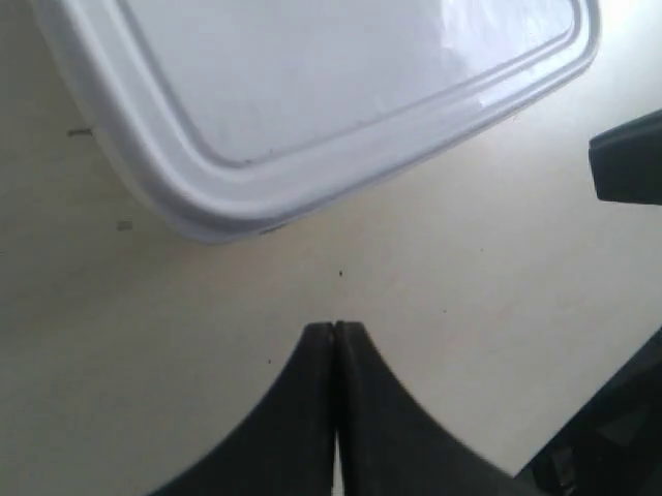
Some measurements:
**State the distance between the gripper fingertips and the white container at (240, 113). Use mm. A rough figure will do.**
67

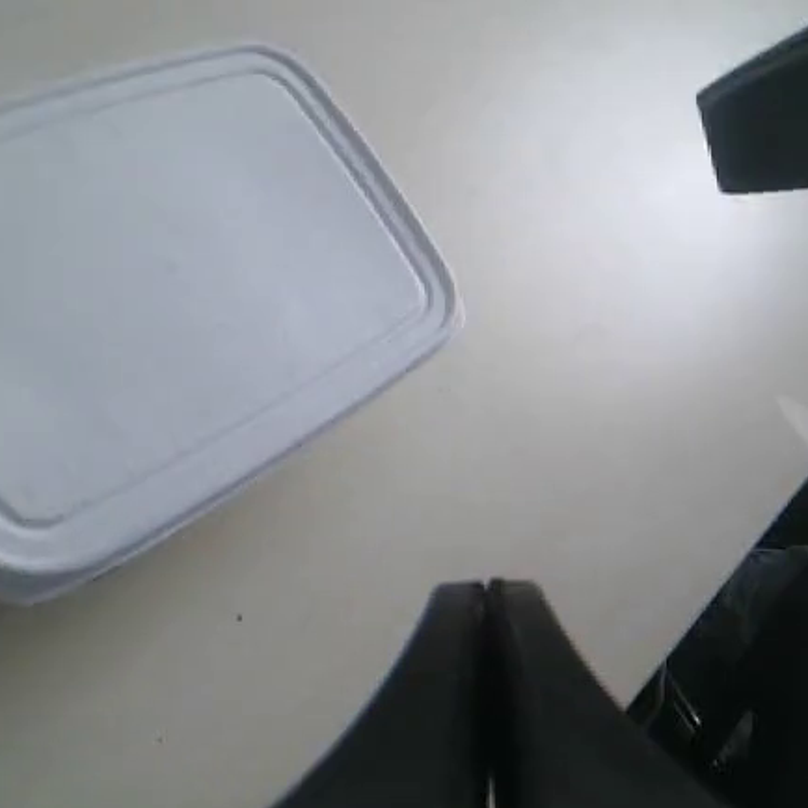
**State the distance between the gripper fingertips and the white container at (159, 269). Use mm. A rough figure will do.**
207

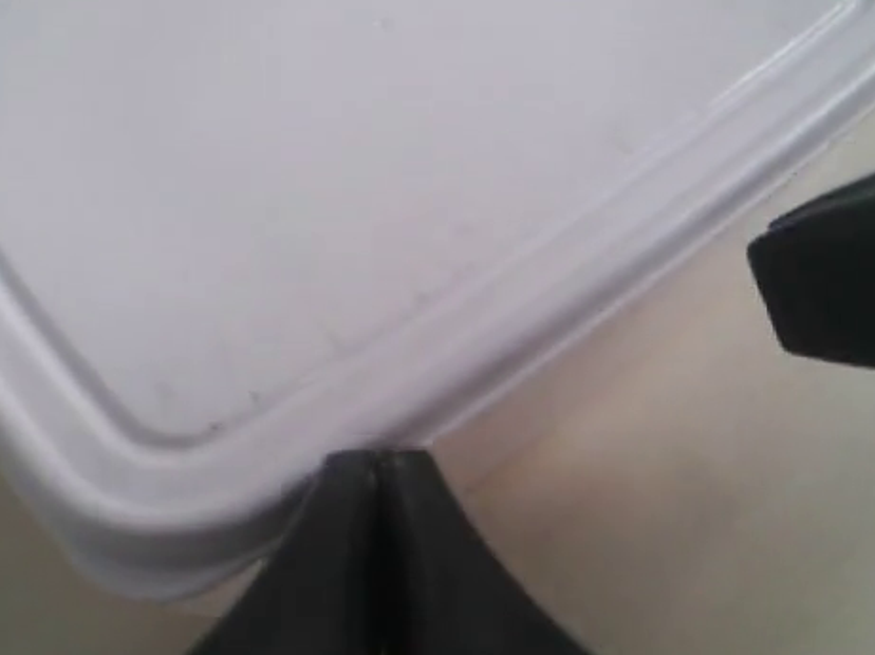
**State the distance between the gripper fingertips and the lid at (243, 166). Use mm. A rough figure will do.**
59

